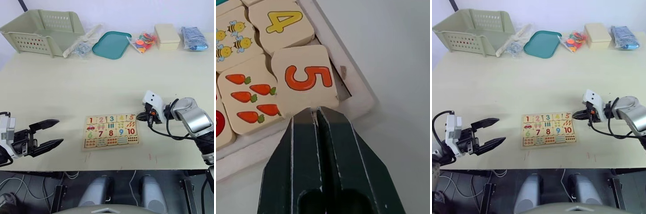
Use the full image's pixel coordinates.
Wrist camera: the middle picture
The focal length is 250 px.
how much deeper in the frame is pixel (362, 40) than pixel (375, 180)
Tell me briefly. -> Pixel (362, 40) is more remote from the camera than pixel (375, 180) by 59 millimetres.
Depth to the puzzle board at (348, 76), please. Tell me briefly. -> The range from the camera to the puzzle board at (348, 76) is 117 millimetres.
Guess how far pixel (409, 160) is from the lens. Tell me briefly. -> In this image, the depth of pixel (409, 160) is roughly 106 millimetres.
